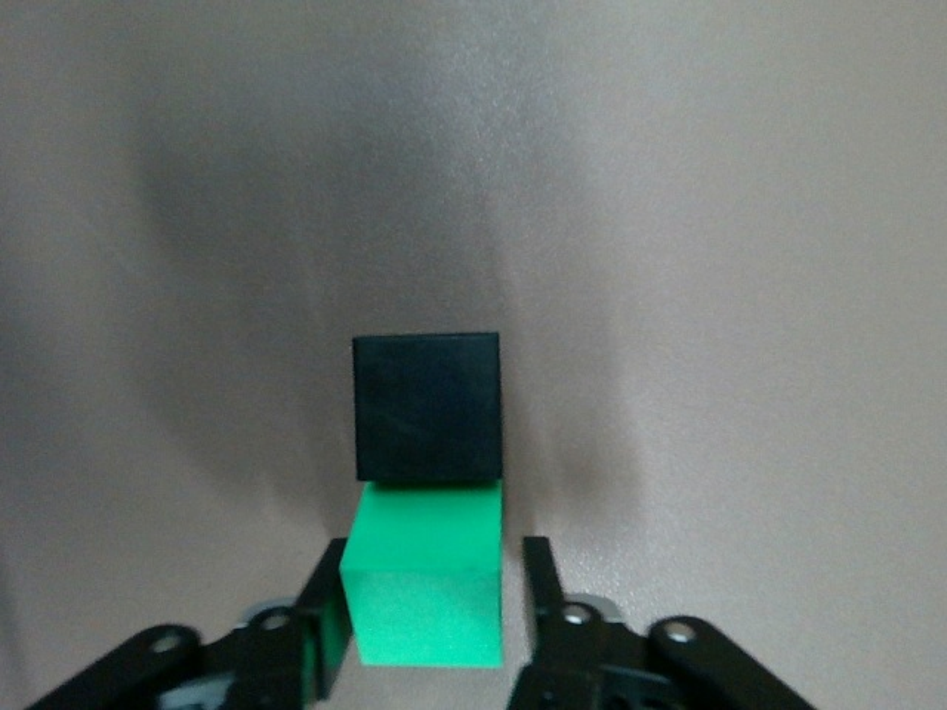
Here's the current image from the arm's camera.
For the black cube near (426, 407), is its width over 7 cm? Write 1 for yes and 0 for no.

0

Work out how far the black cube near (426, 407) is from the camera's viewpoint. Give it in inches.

About 5.1 in.

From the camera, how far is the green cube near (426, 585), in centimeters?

Approximately 12.4 cm.

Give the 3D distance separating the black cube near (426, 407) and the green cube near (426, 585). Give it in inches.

~1.5 in

